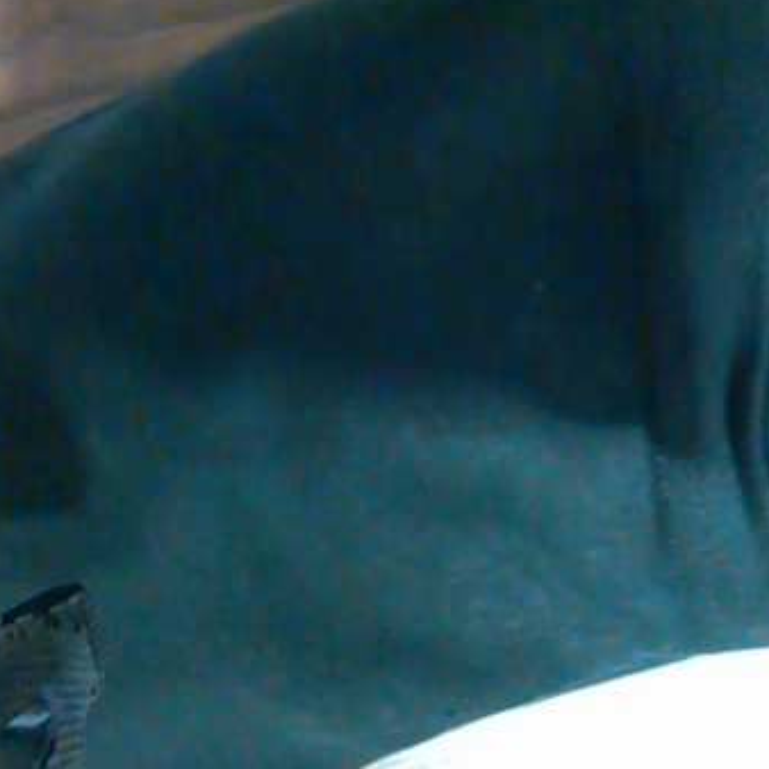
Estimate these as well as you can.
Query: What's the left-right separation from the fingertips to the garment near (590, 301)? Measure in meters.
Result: Right 0.026m.
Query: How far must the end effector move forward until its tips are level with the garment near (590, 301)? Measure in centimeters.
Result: 6.1cm.
